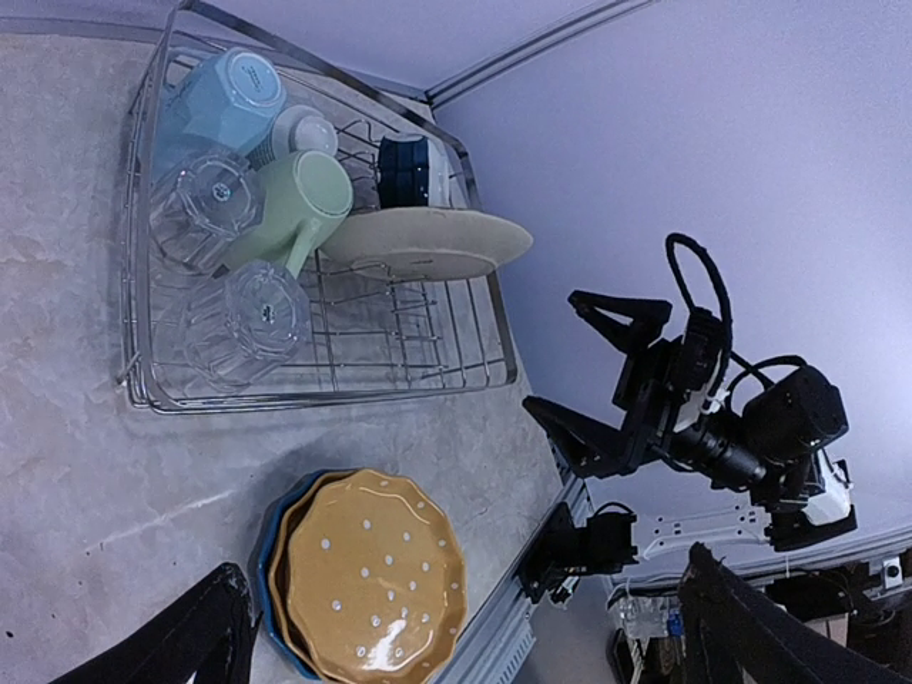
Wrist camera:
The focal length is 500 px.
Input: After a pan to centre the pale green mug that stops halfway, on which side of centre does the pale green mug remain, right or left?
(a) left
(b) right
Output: (a) left
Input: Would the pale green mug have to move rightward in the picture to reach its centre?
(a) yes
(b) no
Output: (a) yes
